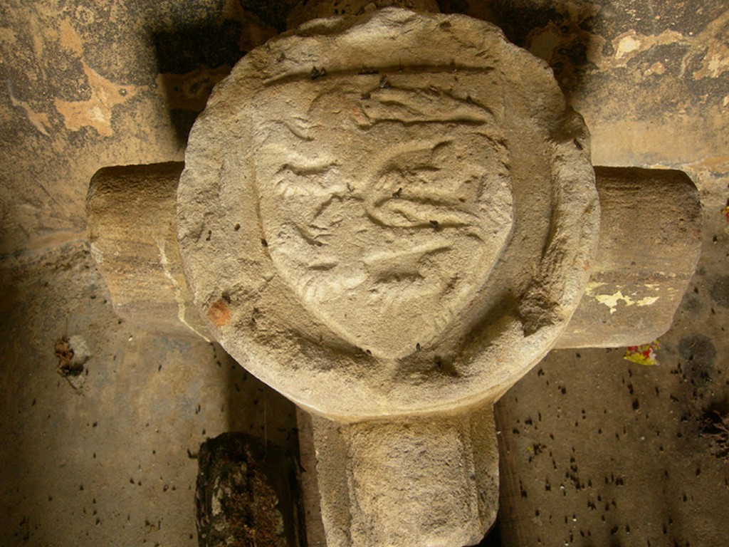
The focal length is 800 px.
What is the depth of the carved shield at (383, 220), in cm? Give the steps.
Edge pixels: (387, 86), (388, 359)
Actual size ≈ 30.7 cm
Size in pixels = √((388 − 387)² + (359 − 86)²) = 273 px
Distance from the camera = focal length × actual size ÷ size in pixels = 800 × 30.7 ÷ 273 = 90.0 cm
